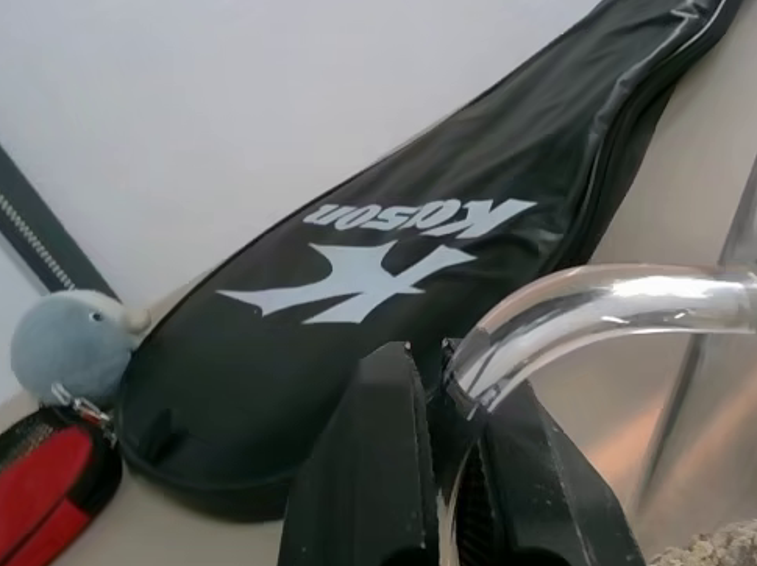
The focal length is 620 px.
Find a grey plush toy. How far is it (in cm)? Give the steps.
Position in the image: (74, 343)
Edge pixels: (45, 402), (98, 293)
Size in the image = √((98 - 45)² + (402 - 293)²) = 121 px
Physical size ≈ 6.7 cm
Distance = focal length · physical size / size in the image = 620 · 6.7 / 121 = 34.3 cm
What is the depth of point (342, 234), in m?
0.360
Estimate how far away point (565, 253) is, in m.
0.269
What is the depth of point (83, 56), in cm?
56.4
